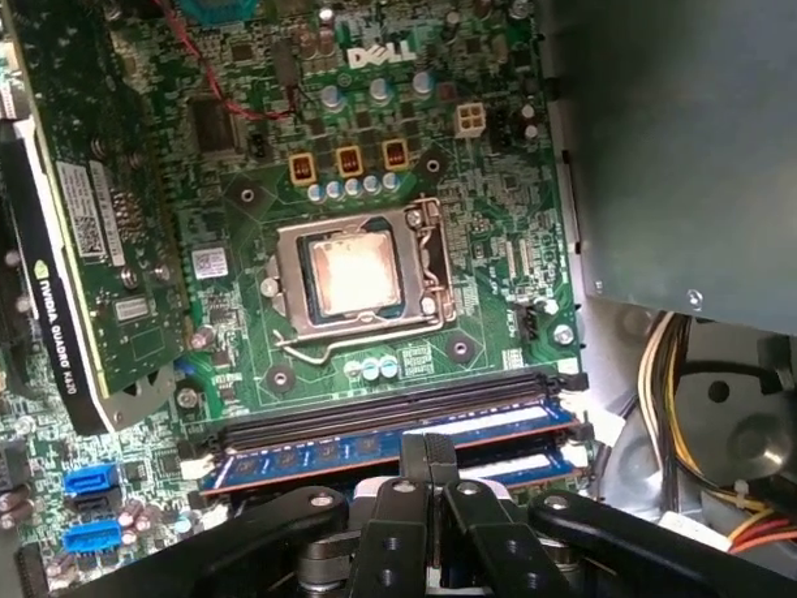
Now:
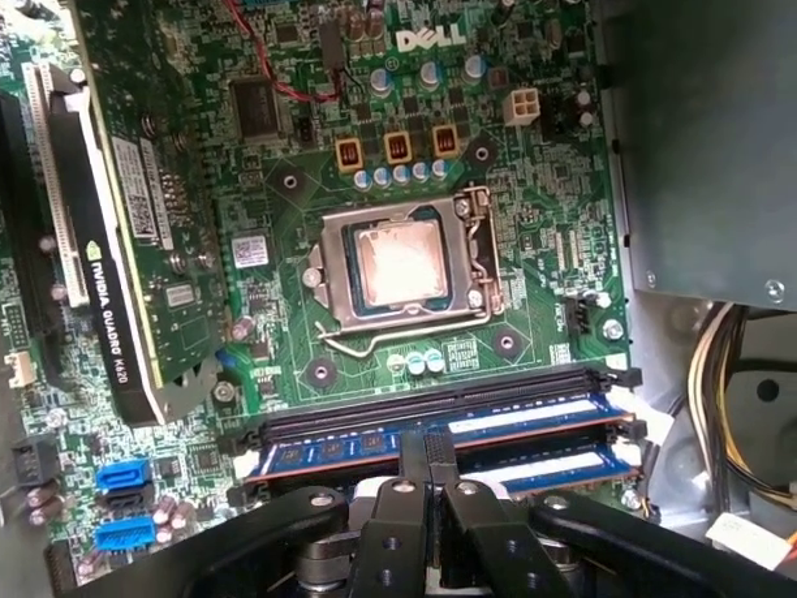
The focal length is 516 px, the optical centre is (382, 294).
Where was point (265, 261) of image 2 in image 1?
[224, 272]
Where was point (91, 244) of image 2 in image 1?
[39, 263]
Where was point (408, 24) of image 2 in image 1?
[359, 41]
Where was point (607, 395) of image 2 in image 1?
[558, 399]
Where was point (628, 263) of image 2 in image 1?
[579, 270]
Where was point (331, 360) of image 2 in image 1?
[290, 366]
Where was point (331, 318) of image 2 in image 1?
[288, 326]
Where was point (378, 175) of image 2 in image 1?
[330, 188]
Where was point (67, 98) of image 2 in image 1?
[16, 124]
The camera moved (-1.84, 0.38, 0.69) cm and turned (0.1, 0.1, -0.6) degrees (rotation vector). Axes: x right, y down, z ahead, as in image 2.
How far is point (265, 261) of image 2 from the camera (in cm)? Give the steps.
In image 1: (224, 272)
Lens distortion: small
With the camera's turn undone = (224, 272) rotated by (-0.1, -0.1, 0.6) degrees = (223, 271)
Disparity in x = 223 - 265 = -42 px
Pixels from centre = 223 - 382 = -159 px
Depth = (focal length * move right - pixels from centre * move ahead) / disparity = (516 * (-1.84) - (-159) * 0.69) / (-42) = (-949.44 - (-109.71)) / (-42) = -839.73 / (-42) = 20.0 cm
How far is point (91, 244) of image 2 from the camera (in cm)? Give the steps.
In image 1: (39, 263)
Lens distortion: small
With the camera's turn undone = (39, 263) rotated by (-0.1, -0.1, 0.6) degrees = (38, 260)
Disparity in x = 38 - 91 = -53 px
Pixels from centre = 38 - 382 = -344 px
Depth = (focal length * move right - pixels from centre * move ahead) / disparity = (516 * (-1.84) - (-344) * 0.69) / (-53) = (-949.44 - (-237.36)) / (-53) = -712.08 / (-53) = 13.4 cm
